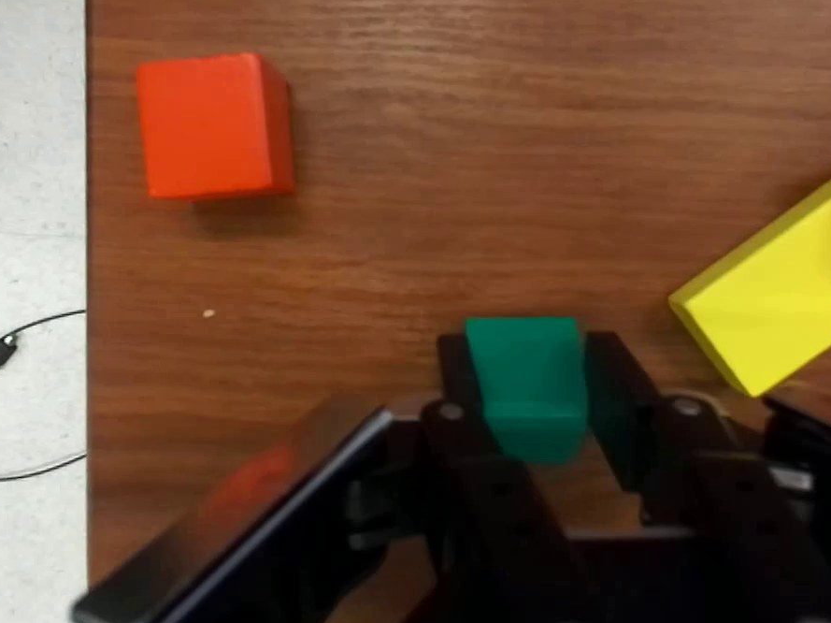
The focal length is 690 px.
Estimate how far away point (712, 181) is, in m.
0.180
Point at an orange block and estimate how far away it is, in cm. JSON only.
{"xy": [210, 99], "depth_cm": 15.3}
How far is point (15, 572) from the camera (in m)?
0.988
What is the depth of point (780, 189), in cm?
17.9
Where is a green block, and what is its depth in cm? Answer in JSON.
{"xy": [526, 349], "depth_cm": 17.5}
